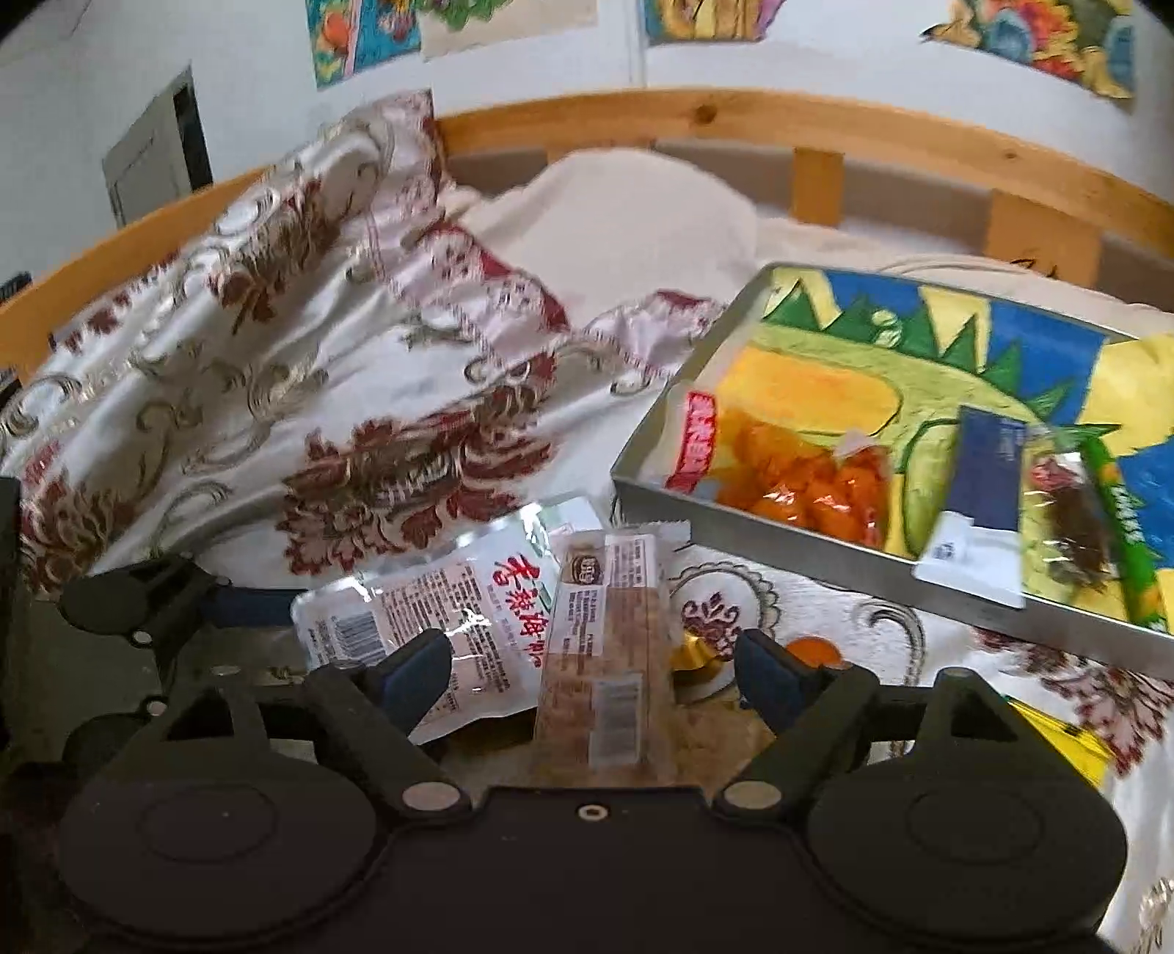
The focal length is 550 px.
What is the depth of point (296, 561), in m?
0.26
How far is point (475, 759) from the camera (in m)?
0.18
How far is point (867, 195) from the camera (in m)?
0.40
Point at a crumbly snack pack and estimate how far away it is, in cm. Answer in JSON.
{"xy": [605, 704], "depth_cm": 14.8}
